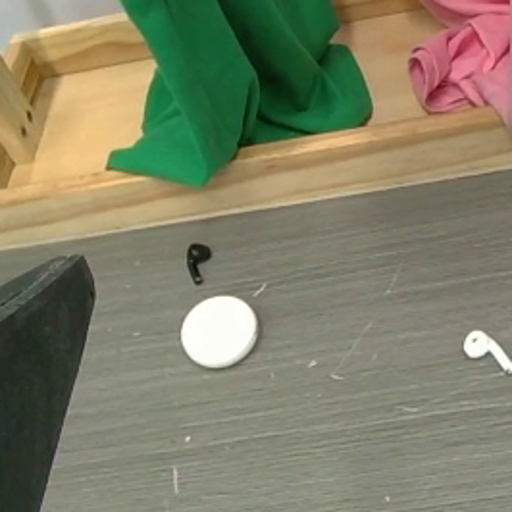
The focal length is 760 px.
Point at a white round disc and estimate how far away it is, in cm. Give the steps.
Position in the image: (220, 328)
Edge pixels: (181, 332), (256, 332)
Size in the image = 256 − 181 = 75 px
True size ≈ 5.0 cm
Distance from the camera = focal length × true size / size in the image = 760 × 5.0 / 75 = 50.7 cm
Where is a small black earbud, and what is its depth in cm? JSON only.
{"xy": [199, 253], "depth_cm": 54.2}
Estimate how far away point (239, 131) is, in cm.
51.1
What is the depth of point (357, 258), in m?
0.519
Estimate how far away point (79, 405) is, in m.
0.478
